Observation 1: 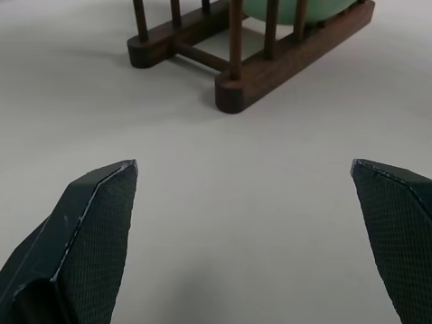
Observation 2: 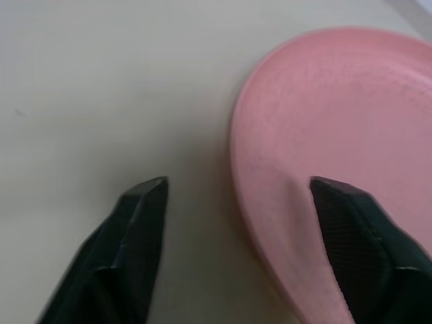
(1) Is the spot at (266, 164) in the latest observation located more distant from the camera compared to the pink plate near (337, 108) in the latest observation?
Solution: No.
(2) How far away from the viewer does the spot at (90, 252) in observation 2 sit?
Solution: 62 mm.
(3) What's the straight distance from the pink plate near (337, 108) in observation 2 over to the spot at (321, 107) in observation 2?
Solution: 12 mm.
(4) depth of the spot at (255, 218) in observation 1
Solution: 172 mm.
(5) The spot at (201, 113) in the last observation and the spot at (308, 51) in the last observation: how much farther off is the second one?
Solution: 21 mm.
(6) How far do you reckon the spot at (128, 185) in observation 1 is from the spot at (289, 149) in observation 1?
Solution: 134 mm.
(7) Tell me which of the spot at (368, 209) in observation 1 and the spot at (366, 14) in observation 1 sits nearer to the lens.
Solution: The spot at (368, 209) in observation 1.
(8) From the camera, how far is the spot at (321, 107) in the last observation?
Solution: 153 mm.
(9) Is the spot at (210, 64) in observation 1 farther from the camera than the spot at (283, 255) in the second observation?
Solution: Yes.
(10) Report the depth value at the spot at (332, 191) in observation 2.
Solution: 85 mm.
